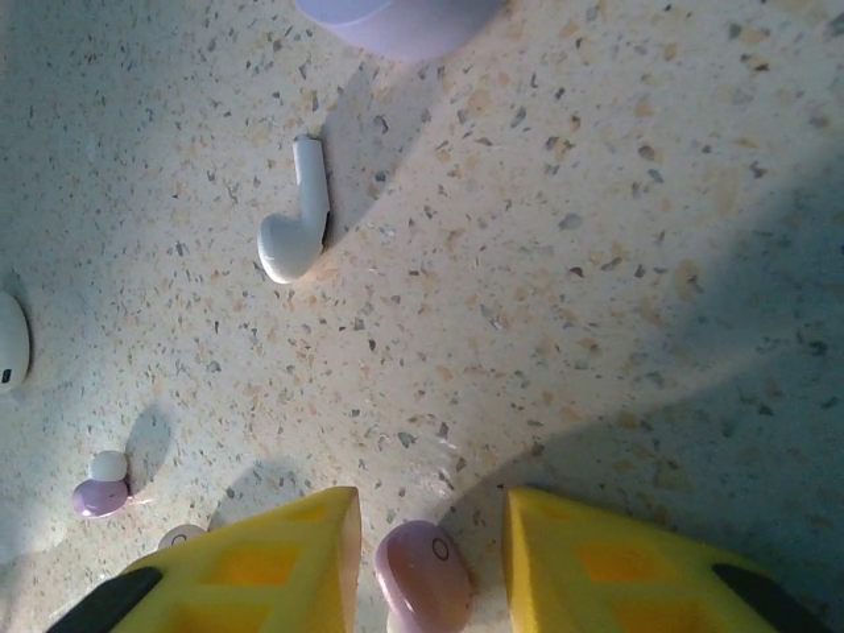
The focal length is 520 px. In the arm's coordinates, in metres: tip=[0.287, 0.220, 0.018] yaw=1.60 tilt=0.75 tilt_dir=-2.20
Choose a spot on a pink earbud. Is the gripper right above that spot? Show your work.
Pink earbud: at (425, 578)
Where the gripper would land: (459, 498)
Offset right in the image ≈ -0.001 m
Offset up in the image ≈ -0.013 m
Image right, in the arm's axes = (cos(yaw), sin(yaw)) = (cos(1.60), sin(1.60)) = (-0.029, 1.000)
Image up, in the arm's axes = (-sin(yaw), cos(yaw)) = (-1.000, -0.029)
Move = offset right * image right + offset up * image up = -0.001 * (-0.029, 1.000) + (-0.013) * (-1.000, -0.029) = (0.013, -0.001) m
Goal = tip + move = (0.287, 0.220) + (0.013, -0.001) = (0.300, 0.219) m
Length of the move = sqrt(0.013^2 + (-0.001)^2) = 0.013 m
Lined up (within 0.02 m)? 0.013 < 0.02, so yes
